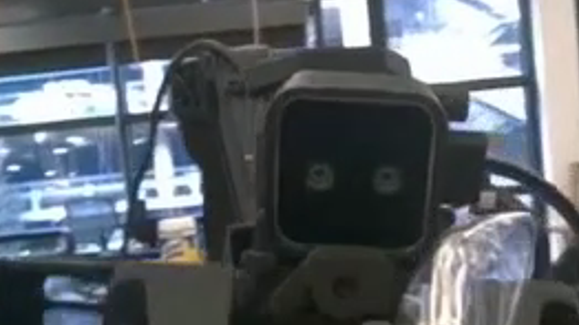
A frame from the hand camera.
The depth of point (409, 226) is 0.194 m.
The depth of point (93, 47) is 4.658 m.
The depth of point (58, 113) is 4.665 m.
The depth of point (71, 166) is 4.636 m.
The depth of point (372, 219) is 0.195 m.
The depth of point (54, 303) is 0.182 m.
